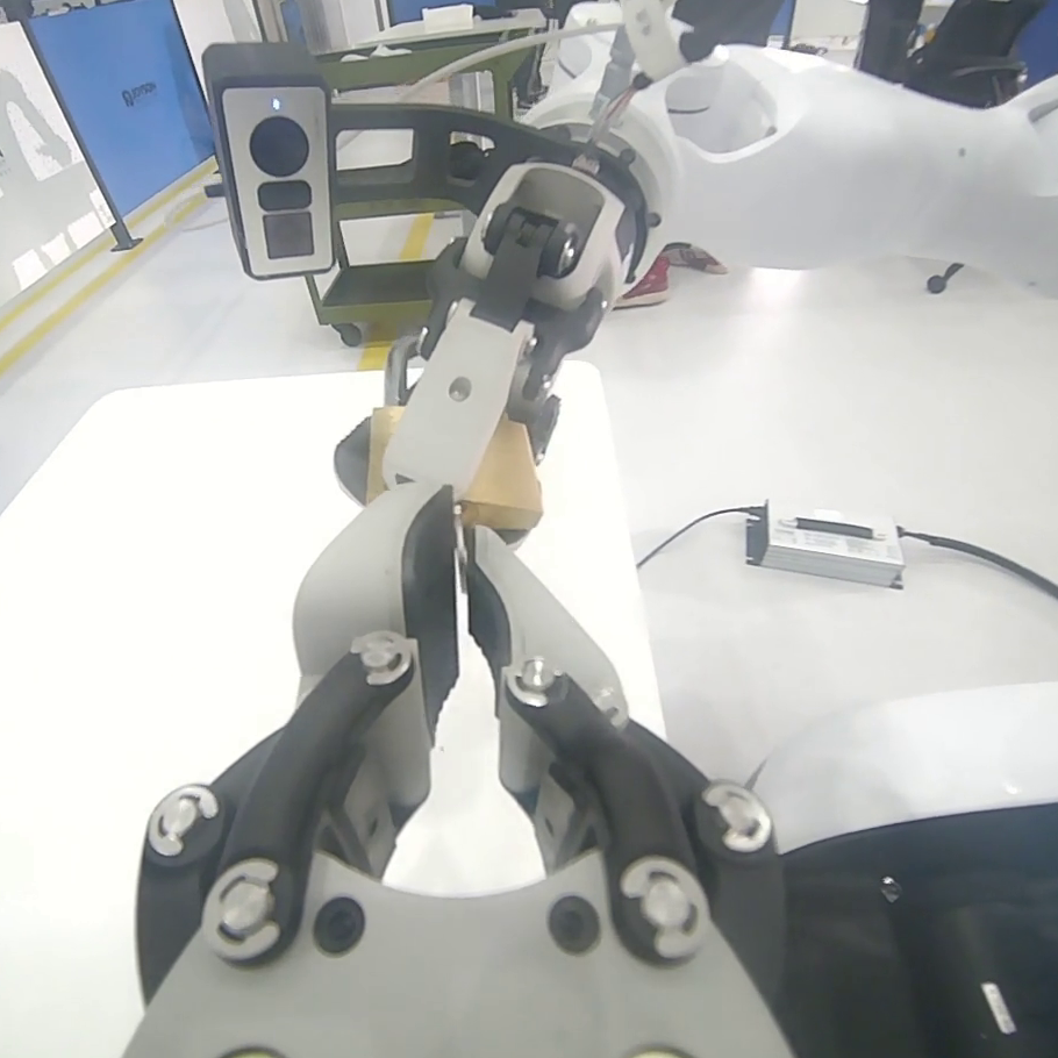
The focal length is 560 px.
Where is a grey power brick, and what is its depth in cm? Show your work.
Position in the image: (824, 545)
Edge pixels: (822, 576), (829, 511)
Span in the image = √((829 − 822)² + (576 − 511)²) = 65 px
True span ≈ 13.4 cm
Depth = focal length × true span / span in the image = 560 × 13.4 / 65 = 115.4 cm
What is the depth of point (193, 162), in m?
3.51
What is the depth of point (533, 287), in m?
0.15
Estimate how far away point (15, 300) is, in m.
2.31
